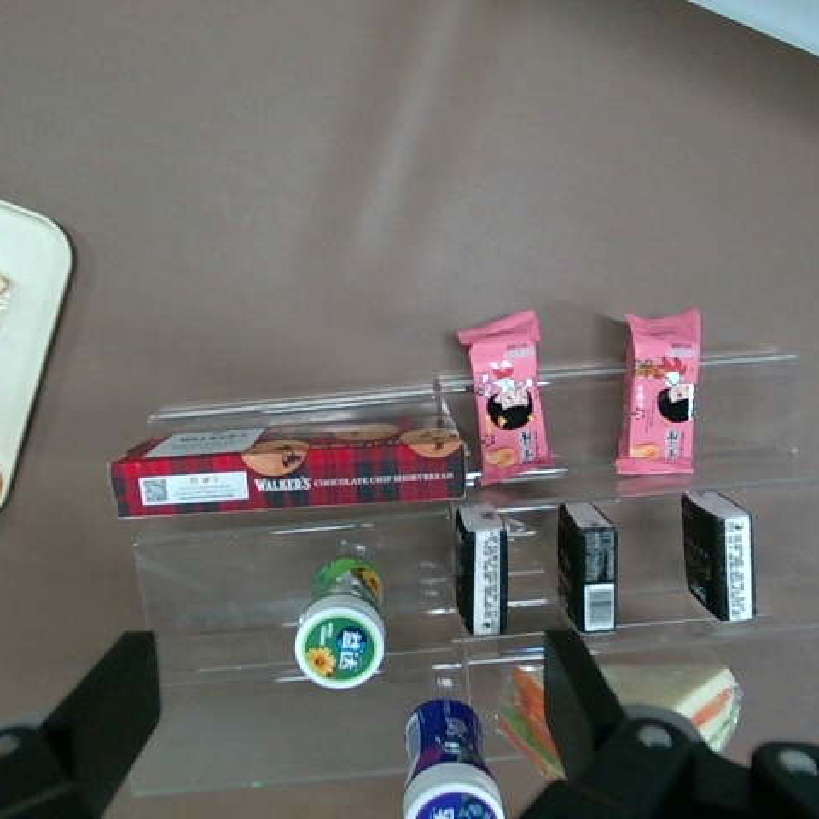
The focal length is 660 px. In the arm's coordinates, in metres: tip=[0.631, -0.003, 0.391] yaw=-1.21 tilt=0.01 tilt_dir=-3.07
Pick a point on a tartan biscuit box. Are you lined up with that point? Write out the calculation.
Tartan biscuit box: at (290, 466)
Spot straight below the gripper: (390, 407)
Error right in the picture ≈ -0.065 m
Error up in the picture ≈ -0.023 m
Picture right, in the arm's axes = (cos(yaw), sin(yaw)) = (cos(-1.21), sin(-1.21)) = (0.353, -0.936)
Picture up, in the arm's axes = (-sin(yaw), cos(yaw)) = (0.936, 0.353)
Move = error right × picture right + error up × picture up = -0.065 × (0.353, -0.936) + (-0.023) × (0.936, 0.353) = (-0.044, 0.053) m
Target = tip + move = (0.631, -0.003) + (-0.044, 0.053) = (0.587, 0.050) m
Distance to move = √((-0.044)² + 0.053²) = 0.069 m
Lined up (within 0.02 m)? 0.069 ≥ 0.02, so no
